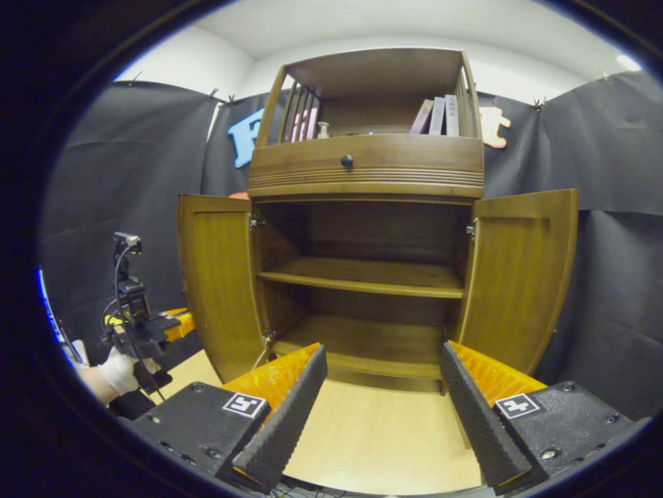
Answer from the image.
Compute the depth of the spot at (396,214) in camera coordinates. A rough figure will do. Roughly 79 centimeters.
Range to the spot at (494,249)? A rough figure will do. That's 29 centimeters.
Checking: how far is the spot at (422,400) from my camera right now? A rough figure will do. 47 centimeters.
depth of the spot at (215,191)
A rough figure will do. The depth is 103 centimeters.
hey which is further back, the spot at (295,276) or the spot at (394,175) The more distant is the spot at (295,276).
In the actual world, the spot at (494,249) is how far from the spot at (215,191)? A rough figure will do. It comes to 117 centimeters.
